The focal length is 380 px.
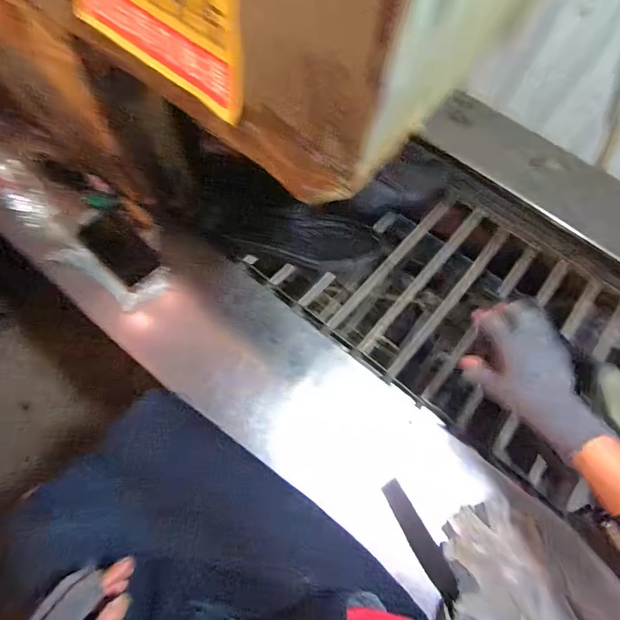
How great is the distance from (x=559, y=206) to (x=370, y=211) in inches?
17.20

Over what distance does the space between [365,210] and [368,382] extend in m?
0.321

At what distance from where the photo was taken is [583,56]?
729 mm

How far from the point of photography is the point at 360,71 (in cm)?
22.2

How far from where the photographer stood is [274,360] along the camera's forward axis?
62.4cm

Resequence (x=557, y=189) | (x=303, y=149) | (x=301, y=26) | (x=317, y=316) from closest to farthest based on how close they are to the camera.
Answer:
(x=301, y=26) → (x=303, y=149) → (x=317, y=316) → (x=557, y=189)

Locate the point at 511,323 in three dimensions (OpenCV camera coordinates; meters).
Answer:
(0.266, 0.017, 0.503)

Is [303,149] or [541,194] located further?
[541,194]

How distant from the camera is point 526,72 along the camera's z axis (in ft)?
2.653

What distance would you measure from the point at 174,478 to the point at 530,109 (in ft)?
3.294

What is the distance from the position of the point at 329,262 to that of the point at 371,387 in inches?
9.60

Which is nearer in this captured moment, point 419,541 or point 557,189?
point 419,541

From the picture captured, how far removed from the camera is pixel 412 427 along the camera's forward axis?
580 mm

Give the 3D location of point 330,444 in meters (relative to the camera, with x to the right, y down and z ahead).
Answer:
(0.031, 0.208, 0.587)

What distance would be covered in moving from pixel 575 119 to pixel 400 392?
2.293ft

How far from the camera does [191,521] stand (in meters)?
0.467

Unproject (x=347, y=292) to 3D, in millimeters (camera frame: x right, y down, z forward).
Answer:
(69, -32, 696)

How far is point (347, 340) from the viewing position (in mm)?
653

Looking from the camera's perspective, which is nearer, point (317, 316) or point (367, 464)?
point (367, 464)

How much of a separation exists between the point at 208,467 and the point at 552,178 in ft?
2.835

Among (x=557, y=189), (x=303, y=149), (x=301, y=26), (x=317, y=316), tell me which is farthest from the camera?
(x=557, y=189)

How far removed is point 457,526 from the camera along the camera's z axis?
508 millimetres

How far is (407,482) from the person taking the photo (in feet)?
1.821
